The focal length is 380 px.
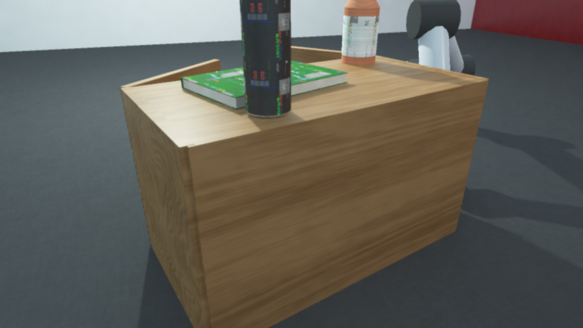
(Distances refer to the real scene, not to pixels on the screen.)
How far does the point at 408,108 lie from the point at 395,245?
0.760ft

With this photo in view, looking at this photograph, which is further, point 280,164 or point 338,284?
point 338,284

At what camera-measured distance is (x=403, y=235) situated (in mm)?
623

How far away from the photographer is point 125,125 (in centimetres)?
124.4

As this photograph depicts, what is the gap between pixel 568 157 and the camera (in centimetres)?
101.2

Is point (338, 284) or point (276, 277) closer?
point (276, 277)

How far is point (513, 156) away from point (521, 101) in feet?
1.907

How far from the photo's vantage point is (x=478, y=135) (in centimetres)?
115.2

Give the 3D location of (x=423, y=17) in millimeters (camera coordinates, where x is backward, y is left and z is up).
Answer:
(-789, -270, 301)

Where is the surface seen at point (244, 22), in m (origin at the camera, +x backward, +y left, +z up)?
(-0.392, 0.048, 0.144)

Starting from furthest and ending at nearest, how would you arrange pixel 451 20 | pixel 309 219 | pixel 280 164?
pixel 451 20 → pixel 309 219 → pixel 280 164

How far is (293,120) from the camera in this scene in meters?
0.426

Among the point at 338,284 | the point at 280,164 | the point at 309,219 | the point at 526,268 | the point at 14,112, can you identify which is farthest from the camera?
the point at 14,112

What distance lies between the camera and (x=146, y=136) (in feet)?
1.572

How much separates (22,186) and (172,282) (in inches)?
21.19

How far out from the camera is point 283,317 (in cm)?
52.8

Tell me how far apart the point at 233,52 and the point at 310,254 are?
2.188 metres

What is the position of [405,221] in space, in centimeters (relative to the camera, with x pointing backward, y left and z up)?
(-61.1, -18.1, -9.1)

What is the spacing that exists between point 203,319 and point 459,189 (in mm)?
471

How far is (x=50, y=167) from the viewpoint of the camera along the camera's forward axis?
0.964 m

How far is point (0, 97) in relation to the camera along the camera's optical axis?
1.546 metres

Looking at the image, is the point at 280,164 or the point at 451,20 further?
the point at 451,20

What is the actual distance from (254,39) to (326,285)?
35.6 cm
